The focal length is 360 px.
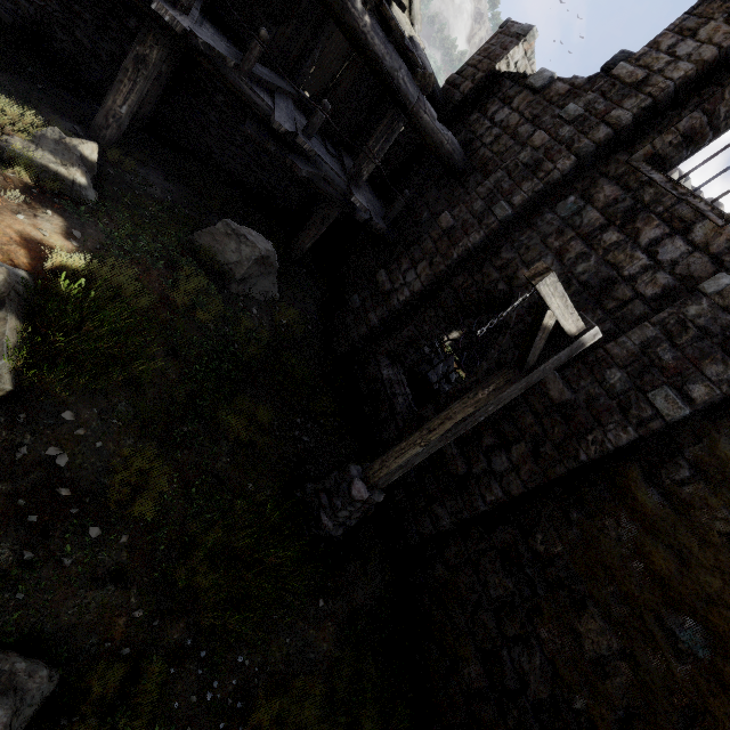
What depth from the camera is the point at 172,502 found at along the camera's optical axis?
454 centimetres

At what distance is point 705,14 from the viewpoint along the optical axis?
6.20m

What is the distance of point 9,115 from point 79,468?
5333 mm

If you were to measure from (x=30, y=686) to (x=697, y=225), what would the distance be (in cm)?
917

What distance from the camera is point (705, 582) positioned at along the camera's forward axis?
4.18m

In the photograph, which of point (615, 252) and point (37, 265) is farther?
point (615, 252)

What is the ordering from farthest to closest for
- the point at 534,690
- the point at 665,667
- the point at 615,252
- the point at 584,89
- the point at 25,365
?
the point at 584,89, the point at 615,252, the point at 534,690, the point at 665,667, the point at 25,365

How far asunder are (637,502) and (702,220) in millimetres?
4257

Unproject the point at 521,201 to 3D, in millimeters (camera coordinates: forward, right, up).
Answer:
(7223, 3103, 3239)

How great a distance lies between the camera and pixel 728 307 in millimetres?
4641

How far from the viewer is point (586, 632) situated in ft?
15.4

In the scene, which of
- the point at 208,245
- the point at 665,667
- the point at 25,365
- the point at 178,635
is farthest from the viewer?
the point at 208,245

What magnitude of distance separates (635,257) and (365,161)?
5.82 metres

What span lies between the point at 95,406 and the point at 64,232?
250cm

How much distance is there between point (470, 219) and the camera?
7.95 meters

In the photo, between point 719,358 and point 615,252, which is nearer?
point 719,358

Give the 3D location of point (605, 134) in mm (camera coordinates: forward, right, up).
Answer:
(6570, 4322, 4158)

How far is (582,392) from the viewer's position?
5.38 m

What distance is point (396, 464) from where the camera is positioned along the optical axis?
5.07 metres

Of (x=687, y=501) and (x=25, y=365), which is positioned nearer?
(x=25, y=365)

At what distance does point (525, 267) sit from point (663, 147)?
9.31ft

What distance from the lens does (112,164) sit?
21.0 ft

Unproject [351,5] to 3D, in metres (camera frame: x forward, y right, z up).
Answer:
(6.47, -0.23, 6.38)
